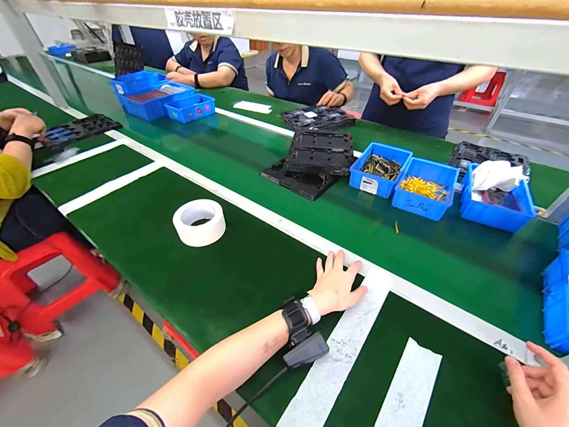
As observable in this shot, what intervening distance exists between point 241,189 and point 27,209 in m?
0.749

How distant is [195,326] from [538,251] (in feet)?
2.870

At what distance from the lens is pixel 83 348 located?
107.0cm

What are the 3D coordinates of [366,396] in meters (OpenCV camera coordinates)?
(0.121, 0.272, 0.359)

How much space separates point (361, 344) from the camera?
41.5 cm

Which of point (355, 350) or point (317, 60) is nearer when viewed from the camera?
point (355, 350)

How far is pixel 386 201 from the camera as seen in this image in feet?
2.367

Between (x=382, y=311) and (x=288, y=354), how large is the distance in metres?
0.200

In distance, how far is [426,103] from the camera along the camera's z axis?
89.1 cm

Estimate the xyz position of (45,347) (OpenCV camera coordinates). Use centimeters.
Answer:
(-103.0, 57.5, 104.5)

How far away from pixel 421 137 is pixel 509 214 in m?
0.568

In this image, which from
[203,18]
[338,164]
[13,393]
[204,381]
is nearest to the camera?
[204,381]

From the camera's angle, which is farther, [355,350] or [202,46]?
[202,46]

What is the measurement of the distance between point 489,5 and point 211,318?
56.4 cm

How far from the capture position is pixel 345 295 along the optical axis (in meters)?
0.433

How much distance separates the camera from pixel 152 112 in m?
1.108

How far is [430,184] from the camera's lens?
751 millimetres

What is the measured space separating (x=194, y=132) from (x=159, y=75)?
49.2cm

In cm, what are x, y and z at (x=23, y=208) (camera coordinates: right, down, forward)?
(-85.4, -1.8, 79.3)

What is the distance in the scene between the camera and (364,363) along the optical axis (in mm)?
392

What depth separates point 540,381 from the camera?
1.114ft

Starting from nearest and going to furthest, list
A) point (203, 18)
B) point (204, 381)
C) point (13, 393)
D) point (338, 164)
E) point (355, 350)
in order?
point (204, 381) → point (355, 350) → point (203, 18) → point (338, 164) → point (13, 393)
